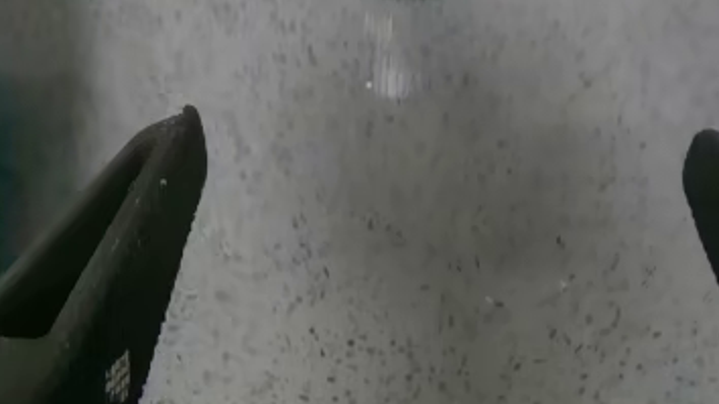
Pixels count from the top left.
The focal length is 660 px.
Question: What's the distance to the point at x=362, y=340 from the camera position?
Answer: 26.8 centimetres

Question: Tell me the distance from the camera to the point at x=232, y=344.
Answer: 26.9 centimetres

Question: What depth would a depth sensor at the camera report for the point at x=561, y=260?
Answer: 27.2 centimetres

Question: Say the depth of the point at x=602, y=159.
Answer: 28.2 centimetres

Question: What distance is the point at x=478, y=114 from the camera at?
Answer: 28.8 centimetres

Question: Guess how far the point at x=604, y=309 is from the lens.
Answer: 26.7 centimetres

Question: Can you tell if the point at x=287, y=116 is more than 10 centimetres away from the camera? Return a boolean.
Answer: true

